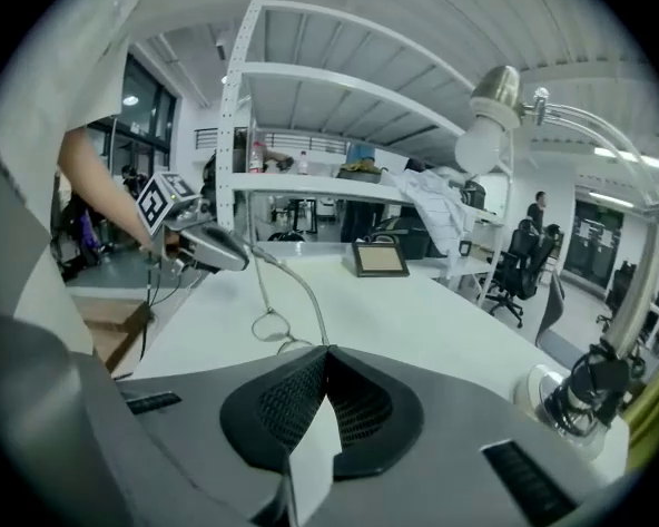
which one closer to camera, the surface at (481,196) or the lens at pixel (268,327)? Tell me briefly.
The nearer one is the lens at pixel (268,327).
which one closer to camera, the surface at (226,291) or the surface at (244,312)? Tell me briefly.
The nearer one is the surface at (244,312).
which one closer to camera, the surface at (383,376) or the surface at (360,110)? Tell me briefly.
The nearer one is the surface at (383,376).
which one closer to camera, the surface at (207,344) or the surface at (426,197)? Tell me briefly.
The nearer one is the surface at (207,344).
